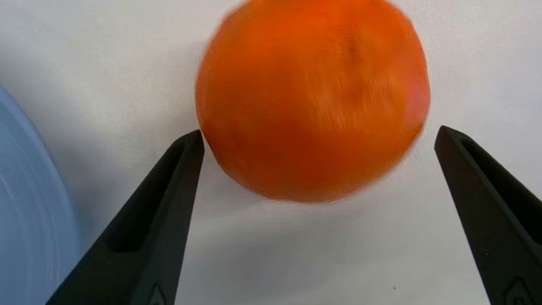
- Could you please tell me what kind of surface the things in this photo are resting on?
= They are resting on a plain, pale, whitish surface.
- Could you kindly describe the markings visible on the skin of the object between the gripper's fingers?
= Pale streaks of reflected light
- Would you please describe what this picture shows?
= A round, bright orange object that looks like a fruit sits between two dark gripper fingers, with part of a blue, curved-edged item at the left.
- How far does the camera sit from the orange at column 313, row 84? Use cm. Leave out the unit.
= 8.0
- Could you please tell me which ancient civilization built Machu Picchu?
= Machu Picchu was built by the Inca civilization.
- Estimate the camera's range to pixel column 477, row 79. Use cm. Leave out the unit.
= 17.6
